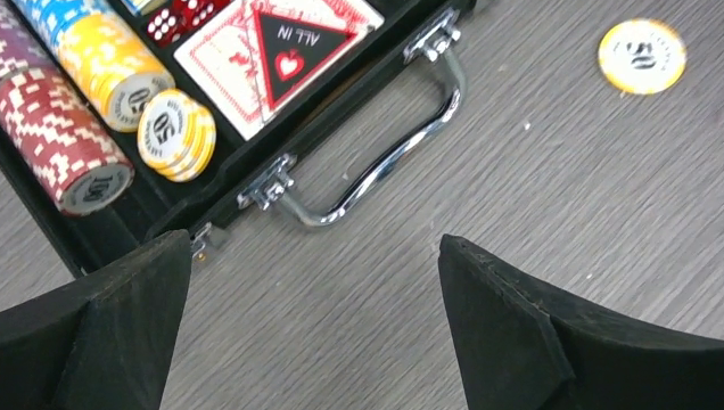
**Question:** distance camera the surface at x=397, y=112
**Answer:** Its depth is about 258 millimeters.

**Question:** Under 400 millimeters from the camera, the silver handle at x=386, y=161?
**Answer:** yes

**Question:** How far would I have to move to get from the surface at x=438, y=63 to the silver handle at x=386, y=161 in a straight line?
**Answer:** I'd say 63 millimeters.

**Question:** How far does the surface at x=109, y=117 sit from the surface at x=321, y=204?
**Answer:** Around 114 millimeters.

**Question:** depth of the surface at x=109, y=117
**Answer:** It's roughly 231 millimeters from the lens.

**Question:** Along the viewing direction, how far away is the surface at x=321, y=204?
**Answer:** Maybe 252 millimeters.

**Question:** distance camera the surface at x=90, y=130
**Answer:** The camera is 227 millimeters from the surface at x=90, y=130.

**Question:** Say the depth of the surface at x=702, y=125.
**Answer:** Roughly 248 millimeters.

